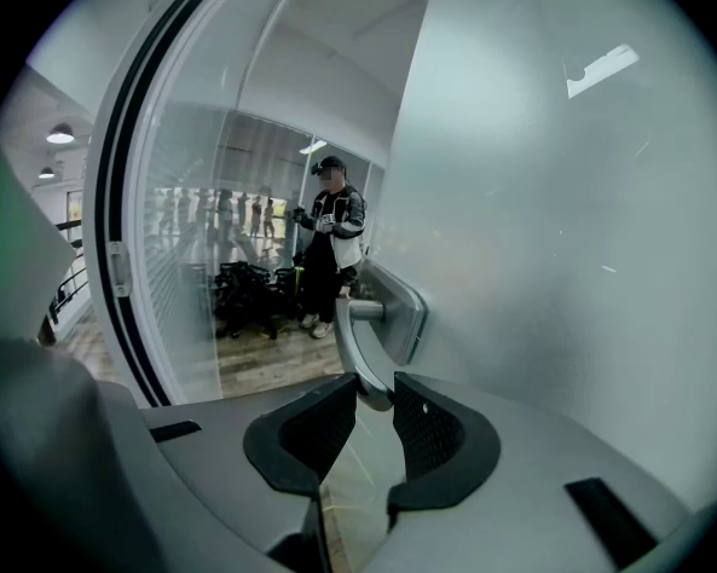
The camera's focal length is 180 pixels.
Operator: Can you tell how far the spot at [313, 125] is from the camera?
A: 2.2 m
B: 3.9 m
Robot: A
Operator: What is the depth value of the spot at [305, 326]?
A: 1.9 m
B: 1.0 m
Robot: A
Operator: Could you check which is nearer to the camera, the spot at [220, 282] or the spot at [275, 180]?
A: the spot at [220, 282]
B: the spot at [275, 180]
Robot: A
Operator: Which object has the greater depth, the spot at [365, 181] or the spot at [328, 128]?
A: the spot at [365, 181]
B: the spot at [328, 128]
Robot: A
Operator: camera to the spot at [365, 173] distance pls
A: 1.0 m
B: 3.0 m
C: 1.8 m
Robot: B
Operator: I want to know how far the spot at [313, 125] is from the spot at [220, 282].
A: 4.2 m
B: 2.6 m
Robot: B
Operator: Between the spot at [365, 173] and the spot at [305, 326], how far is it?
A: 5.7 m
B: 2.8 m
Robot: B
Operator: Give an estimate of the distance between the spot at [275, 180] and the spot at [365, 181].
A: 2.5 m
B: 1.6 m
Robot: B
